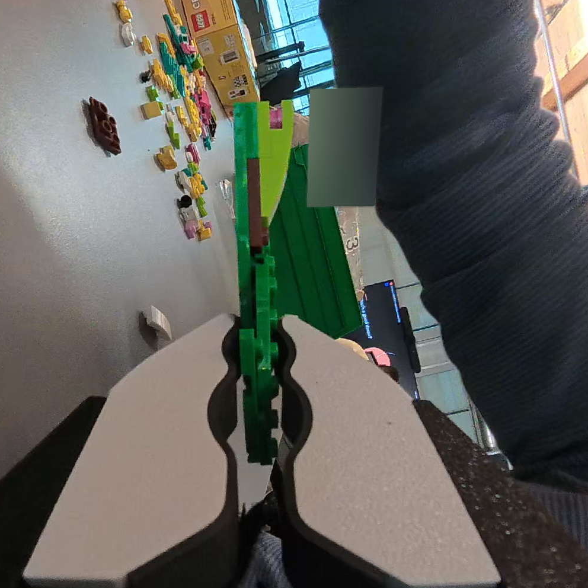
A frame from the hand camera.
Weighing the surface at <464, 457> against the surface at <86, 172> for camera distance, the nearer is the surface at <464, 457>.
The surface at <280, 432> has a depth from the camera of 0.403 m.
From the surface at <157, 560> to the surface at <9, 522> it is 0.024 m.
